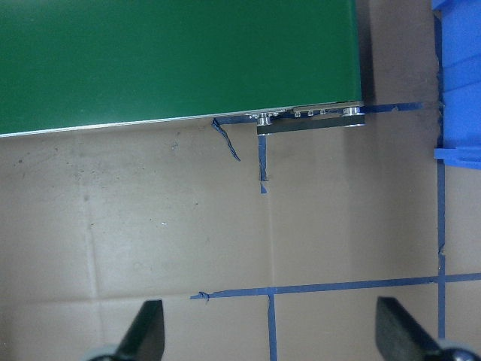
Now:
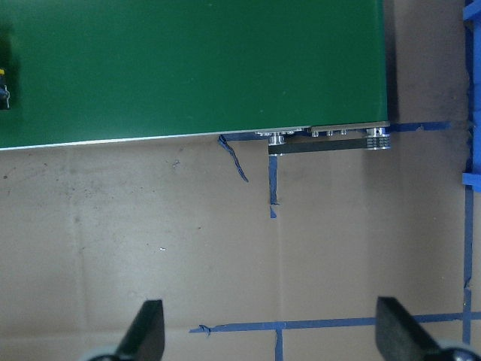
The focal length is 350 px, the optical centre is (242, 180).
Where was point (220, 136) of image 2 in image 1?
[214, 120]
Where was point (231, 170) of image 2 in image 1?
[224, 150]
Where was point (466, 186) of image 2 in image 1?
[438, 160]
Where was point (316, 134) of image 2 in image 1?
[298, 115]
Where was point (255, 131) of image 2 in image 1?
[244, 112]
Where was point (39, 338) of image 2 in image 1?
[54, 307]
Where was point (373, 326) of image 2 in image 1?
[356, 290]
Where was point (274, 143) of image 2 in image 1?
[262, 124]
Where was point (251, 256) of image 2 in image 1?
[244, 229]
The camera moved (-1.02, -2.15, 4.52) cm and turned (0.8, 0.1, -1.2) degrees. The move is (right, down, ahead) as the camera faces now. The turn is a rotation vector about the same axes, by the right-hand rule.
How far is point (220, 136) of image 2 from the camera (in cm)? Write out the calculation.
Match in image 1: (214, 120)
Lens distortion: small
With the camera's turn undone = (214, 120) rotated by (-0.8, -0.1, 1.2) degrees = (215, 124)
Parallax in y = 124 − 136 = -12 px
Pixels from centre = 124 − 180 = -56 px
Depth = (focal length × move down − pixels from centre × move ahead) / parallax = (350 × (-2.15) − (-56) × 4.52) / (-12) = (-752.5 − (-253.12)) / (-12) = -499.38 / (-12) = 41.6 cm
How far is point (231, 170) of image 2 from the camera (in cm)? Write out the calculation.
Match in image 1: (224, 150)
Lens distortion: small
With the camera's turn undone = (224, 150) rotated by (-0.8, -0.1, 1.2) degrees = (224, 155)
Parallax in y = 155 − 170 = -15 px
Pixels from centre = 155 − 180 = -25 px
Depth = (focal length × move down − pixels from centre × move ahead) / parallax = (350 × (-2.15) − (-25) × 4.52) / (-15) = (-752.5 − (-113)) / (-15) = -639.5 / (-15) = 42.6 cm
